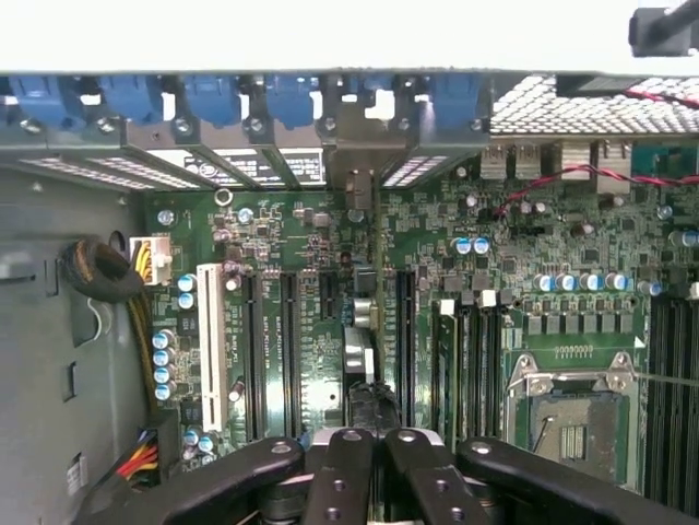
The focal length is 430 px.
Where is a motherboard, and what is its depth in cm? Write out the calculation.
Location: (513, 289)
Edges: (153, 304), (650, 328)
Apparent span = sqrt((650 - 153)**2 + (328 - 304)**2) = 498 px
Real span ~ 27.4 cm
Depth = focal length * real span / apparent span = 430 * 27.4 / 498 = 23.7 cm
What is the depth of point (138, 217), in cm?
22.7
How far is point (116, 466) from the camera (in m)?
0.190
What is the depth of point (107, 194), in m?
0.199
